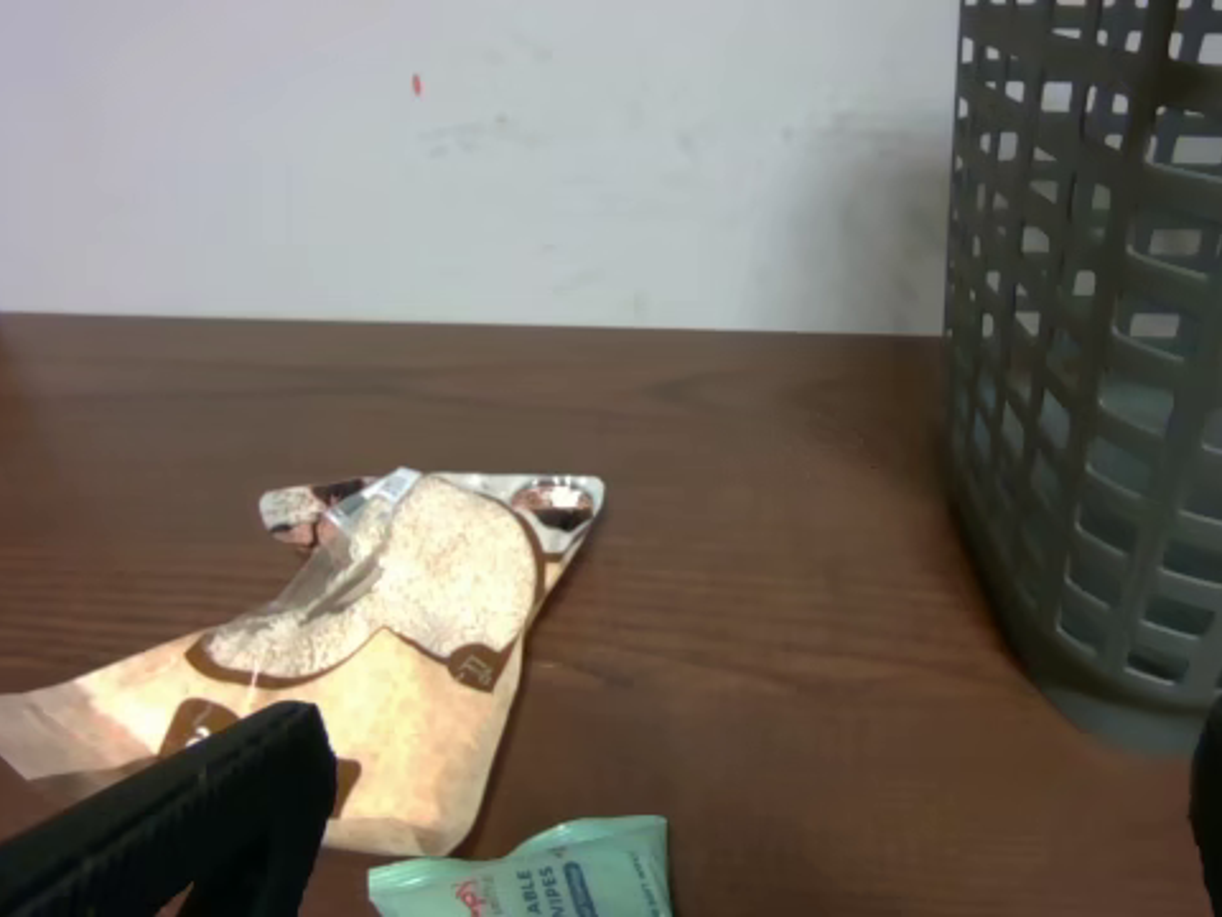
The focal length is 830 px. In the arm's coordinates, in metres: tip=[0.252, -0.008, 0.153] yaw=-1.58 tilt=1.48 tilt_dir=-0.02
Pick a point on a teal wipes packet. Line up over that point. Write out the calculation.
Teal wipes packet: pixel (525, 877)
Spot straight below the gripper: below the picture
Error right in the picture ≈ -0.049 m
Error up in the picture ≈ 0.068 m
Picture right, in the arm's axes = (cos(yaw), sin(yaw)) = (cos(-1.58), sin(-1.58)) = (-0.009, -1.000)
Picture up, in the arm's axes = (-sin(yaw), cos(yaw)) = (1.000, -0.009)
Move = error right × picture right + error up × picture up = -0.049 × (-0.009, -1.000) + 0.068 × (1.000, -0.009) = (0.068, 0.048) m
New position = tip + move = (0.252, -0.008) + (0.068, 0.048) = (0.320, 0.040) m
Distance to move = √(0.068² + 0.048²) = 0.083 m
Lined up before moving (within 0.02 m)? 0.083 ≥ 0.02, so no
